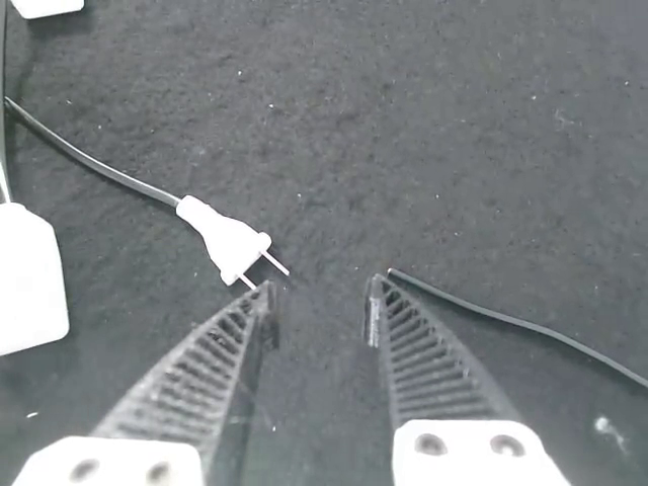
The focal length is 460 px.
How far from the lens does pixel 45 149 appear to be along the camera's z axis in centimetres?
20.1

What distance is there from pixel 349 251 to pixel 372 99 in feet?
0.240

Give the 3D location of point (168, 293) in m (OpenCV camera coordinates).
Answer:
(-0.060, 0.023, 0.183)

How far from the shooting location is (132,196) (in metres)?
0.195

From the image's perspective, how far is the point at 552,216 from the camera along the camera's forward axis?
0.638 feet

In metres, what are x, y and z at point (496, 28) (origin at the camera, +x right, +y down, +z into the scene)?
(0.086, -0.100, 0.223)

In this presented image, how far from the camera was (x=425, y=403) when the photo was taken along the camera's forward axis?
8.7 cm

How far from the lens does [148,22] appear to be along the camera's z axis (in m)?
0.222

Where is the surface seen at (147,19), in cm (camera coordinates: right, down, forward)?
(-8.3, -10.5, 22.3)

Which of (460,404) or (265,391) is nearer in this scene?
(460,404)

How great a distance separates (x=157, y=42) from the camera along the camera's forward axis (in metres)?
0.219

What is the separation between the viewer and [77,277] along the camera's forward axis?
0.606 feet

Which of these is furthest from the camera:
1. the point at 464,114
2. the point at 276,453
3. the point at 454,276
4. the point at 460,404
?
the point at 464,114

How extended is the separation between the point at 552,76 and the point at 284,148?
0.426 feet

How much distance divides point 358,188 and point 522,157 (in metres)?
0.074

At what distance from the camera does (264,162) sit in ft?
0.658

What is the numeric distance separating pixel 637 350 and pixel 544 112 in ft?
0.352

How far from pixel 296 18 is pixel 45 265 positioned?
0.157 m

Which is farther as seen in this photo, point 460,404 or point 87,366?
point 87,366

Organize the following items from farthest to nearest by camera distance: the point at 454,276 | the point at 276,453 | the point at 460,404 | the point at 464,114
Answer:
the point at 464,114
the point at 454,276
the point at 276,453
the point at 460,404

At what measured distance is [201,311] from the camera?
18.1cm

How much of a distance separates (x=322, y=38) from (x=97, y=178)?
121 mm

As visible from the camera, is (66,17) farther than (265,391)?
Yes
